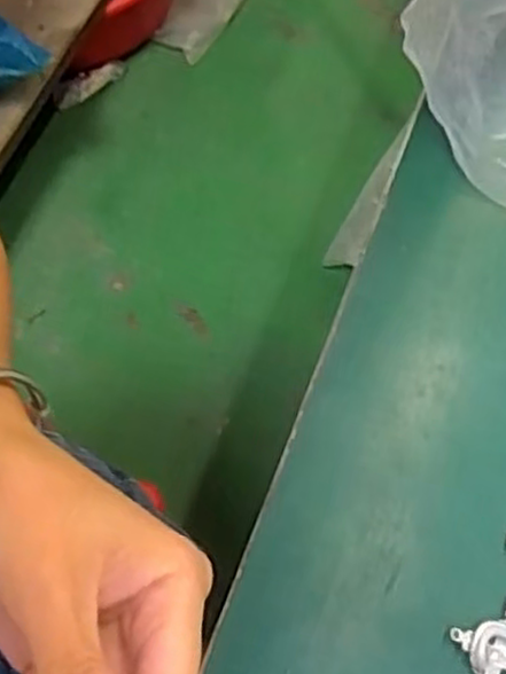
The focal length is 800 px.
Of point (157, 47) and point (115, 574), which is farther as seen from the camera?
point (157, 47)

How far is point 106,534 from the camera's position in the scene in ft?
0.74

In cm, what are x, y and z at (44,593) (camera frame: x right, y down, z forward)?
(-5.5, 6.7, 20.7)

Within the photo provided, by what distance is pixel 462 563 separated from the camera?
350 mm

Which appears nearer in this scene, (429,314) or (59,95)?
(429,314)

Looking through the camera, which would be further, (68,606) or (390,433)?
(390,433)

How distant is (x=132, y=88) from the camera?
4.522 ft

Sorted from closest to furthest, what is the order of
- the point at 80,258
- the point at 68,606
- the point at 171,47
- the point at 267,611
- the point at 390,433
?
the point at 68,606 < the point at 267,611 < the point at 390,433 < the point at 80,258 < the point at 171,47

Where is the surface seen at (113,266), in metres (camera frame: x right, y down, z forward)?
(-0.218, -0.108, 1.254)

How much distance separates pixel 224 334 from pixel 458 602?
0.86 meters

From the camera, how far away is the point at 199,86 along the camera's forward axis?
1382mm

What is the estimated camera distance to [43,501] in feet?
0.74

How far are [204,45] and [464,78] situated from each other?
104.4 cm

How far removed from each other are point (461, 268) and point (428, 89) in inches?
3.66

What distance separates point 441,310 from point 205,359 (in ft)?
2.60

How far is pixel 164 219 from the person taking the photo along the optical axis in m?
1.26

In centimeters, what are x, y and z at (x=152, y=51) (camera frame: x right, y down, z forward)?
(-17.4, -49.1, 140.7)

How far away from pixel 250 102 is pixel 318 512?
111.5 centimetres

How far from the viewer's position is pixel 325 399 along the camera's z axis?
382 millimetres

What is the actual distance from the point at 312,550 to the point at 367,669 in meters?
0.05

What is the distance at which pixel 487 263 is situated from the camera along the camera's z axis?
1.359 ft

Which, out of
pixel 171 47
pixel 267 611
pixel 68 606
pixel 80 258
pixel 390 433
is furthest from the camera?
pixel 171 47

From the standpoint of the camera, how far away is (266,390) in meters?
1.14
